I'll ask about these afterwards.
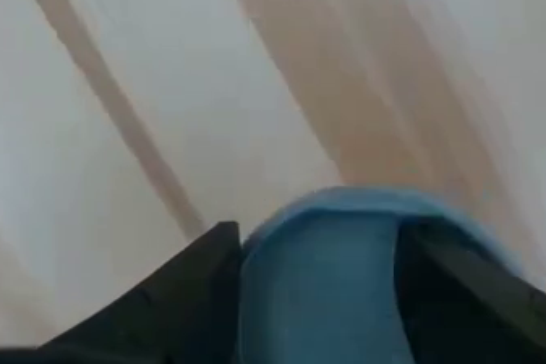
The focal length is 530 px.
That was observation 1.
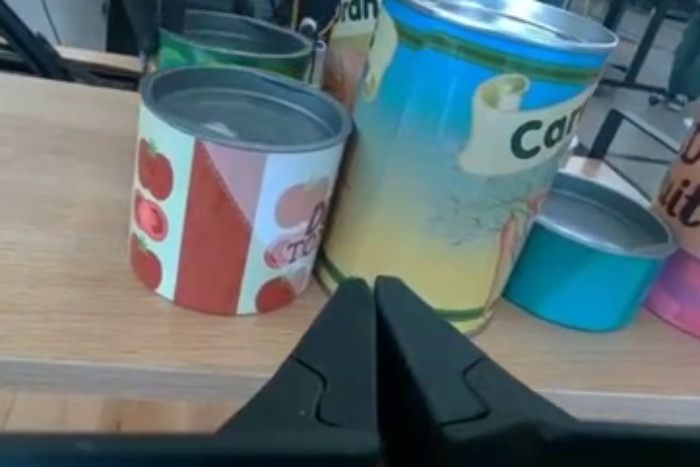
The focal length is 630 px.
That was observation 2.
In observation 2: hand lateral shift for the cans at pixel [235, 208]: left: 0.029 metres
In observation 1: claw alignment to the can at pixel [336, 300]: right: 0.003 metres; down: 0.009 metres
